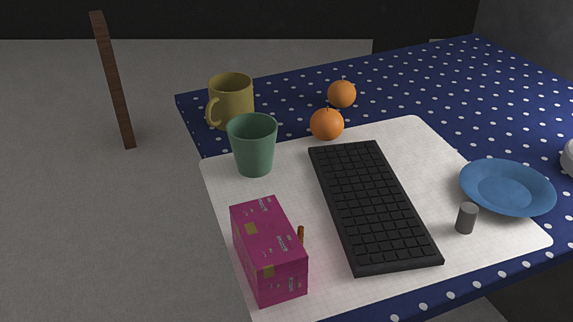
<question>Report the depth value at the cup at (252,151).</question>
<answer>785 millimetres</answer>
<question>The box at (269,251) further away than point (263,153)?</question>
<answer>no</answer>
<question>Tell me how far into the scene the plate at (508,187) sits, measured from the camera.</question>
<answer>797 millimetres</answer>
